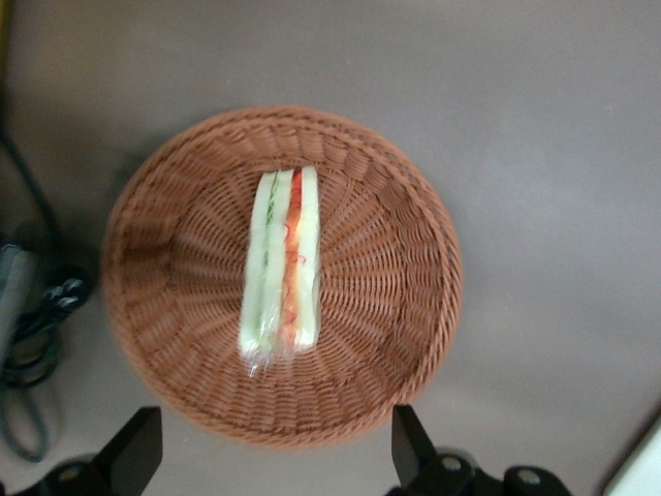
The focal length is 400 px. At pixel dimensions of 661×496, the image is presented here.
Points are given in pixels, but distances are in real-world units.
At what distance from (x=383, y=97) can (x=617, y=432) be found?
40.8 cm

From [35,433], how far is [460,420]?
17.39 inches

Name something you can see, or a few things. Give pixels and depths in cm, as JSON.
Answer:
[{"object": "round reddish-brown wicker basket", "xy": [418, 259], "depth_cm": 34.2}, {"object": "triangular sandwich", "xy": [280, 264], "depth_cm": 27.4}]

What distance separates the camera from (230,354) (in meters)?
0.379

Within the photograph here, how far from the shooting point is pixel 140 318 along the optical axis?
34.3 cm

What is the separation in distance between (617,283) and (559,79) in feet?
0.638

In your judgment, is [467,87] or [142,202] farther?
[467,87]

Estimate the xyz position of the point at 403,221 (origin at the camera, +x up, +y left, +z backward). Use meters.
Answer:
(0.027, -0.059, -0.339)

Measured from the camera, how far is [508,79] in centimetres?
33.4

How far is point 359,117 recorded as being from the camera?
34.2 cm

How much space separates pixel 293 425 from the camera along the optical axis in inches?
14.13

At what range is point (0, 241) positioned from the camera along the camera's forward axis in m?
0.364

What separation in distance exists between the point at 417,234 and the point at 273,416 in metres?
0.209

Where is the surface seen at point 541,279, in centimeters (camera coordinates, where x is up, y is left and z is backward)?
(-2.5, -19.5, -37.3)

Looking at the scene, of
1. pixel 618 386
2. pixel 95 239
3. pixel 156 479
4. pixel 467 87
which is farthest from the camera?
pixel 156 479

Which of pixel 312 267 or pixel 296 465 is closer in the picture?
pixel 312 267

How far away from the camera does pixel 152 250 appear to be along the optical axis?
343 millimetres

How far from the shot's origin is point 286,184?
0.308 metres
